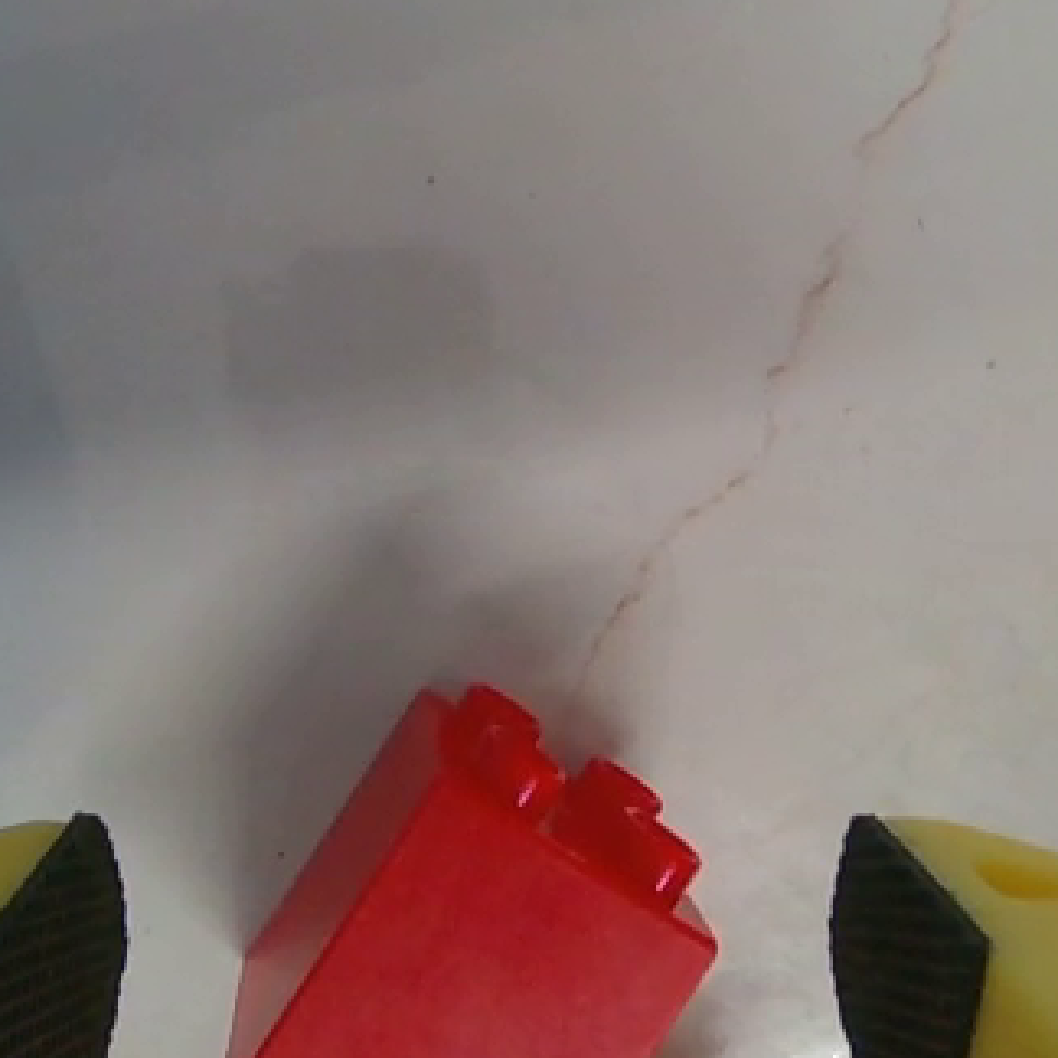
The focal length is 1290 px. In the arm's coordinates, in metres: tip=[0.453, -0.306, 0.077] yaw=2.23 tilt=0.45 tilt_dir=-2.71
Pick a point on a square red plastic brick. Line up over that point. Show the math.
Square red plastic brick: at (488, 945)
Spot straight below the gripper: (448, 787)
Gap right in the image: about 0.003 m
Gap up in the image: about -0.015 m
Image right, in the arm's axes = (cos(yaw), sin(yaw)) = (cos(2.23), sin(2.23)) = (-0.612, 0.790)
Image up, in the arm's axes = (-sin(yaw), cos(yaw)) = (-0.790, -0.612)
Move = gap right * image right + gap up * image up = 0.003 * (-0.612, 0.790) + (-0.015) * (-0.790, -0.612) = (0.010, 0.012) m
Goal = tip + move = (0.453, -0.306) + (0.010, 0.012) = (0.463, -0.294) m
Distance to move = sqrt(0.010^2 + 0.012^2) = 0.016 m
Lined up already (within 0.02 m)? 0.016 < 0.02, so yes
